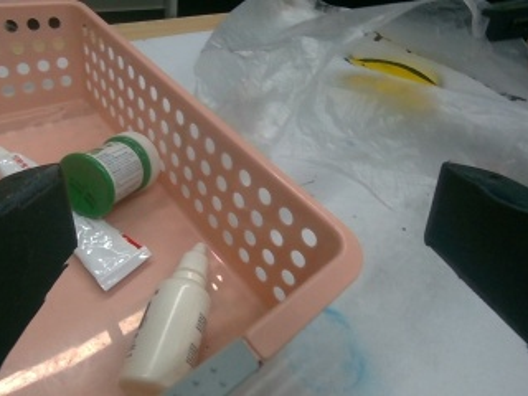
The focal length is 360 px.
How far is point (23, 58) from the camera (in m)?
0.272
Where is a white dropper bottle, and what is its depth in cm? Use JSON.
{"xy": [160, 358], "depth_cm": 15.0}
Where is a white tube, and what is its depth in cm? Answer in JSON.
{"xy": [109, 253], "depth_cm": 20.5}
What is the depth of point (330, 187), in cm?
29.6
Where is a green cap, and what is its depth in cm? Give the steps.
Pixel: (88, 177)
Edge pixels: (82, 154), (97, 217)
Size in pixels = sqrt((97 - 82)^2 + (217 - 154)^2) = 65 px
Actual size ≈ 3.7 cm
Distance from the camera = focal length * actual size / size in pixels = 360 * 3.7 / 65 = 20.5 cm
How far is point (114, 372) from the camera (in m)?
0.172
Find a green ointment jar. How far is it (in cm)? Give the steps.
Pixel: (109, 172)
Edge pixels: (101, 148), (122, 198)
Size in pixels = sqrt((122 - 101)^2 + (198 - 148)^2) = 54 px
Actual size ≈ 3.2 cm
Distance from the camera = focal length * actual size / size in pixels = 360 * 3.2 / 54 = 21.3 cm
